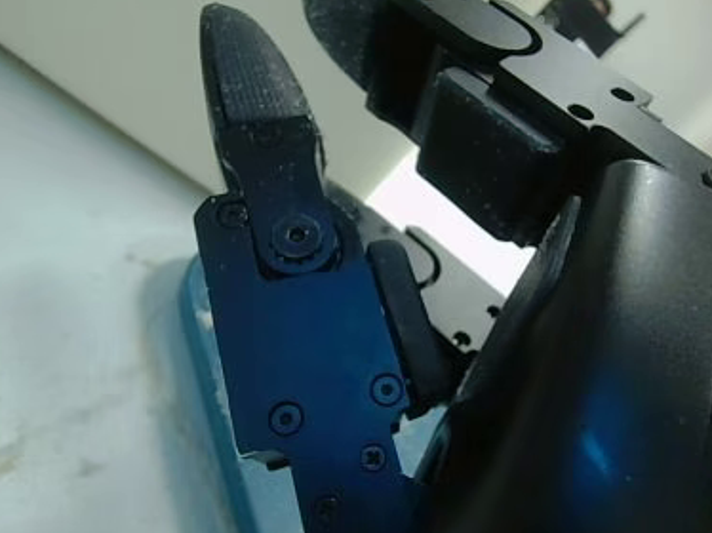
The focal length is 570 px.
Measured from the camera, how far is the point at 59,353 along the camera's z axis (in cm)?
17.7

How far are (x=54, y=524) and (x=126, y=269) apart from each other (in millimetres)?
91

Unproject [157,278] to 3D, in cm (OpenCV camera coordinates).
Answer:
(-7.1, 0.5, 22.0)

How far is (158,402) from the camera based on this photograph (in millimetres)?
185

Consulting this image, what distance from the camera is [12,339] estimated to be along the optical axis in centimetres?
17.2

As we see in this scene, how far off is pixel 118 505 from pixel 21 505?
0.022 meters

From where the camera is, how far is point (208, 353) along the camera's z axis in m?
0.201

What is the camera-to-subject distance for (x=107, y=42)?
0.786ft

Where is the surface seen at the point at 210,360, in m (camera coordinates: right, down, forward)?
(-0.048, 0.032, 0.200)

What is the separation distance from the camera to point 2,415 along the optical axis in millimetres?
157

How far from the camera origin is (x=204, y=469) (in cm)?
17.9

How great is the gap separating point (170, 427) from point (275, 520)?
4.3cm

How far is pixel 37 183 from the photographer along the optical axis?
8.50 inches

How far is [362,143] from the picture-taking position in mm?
253

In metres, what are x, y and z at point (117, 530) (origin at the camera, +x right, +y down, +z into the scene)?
(-0.061, 0.068, 0.153)
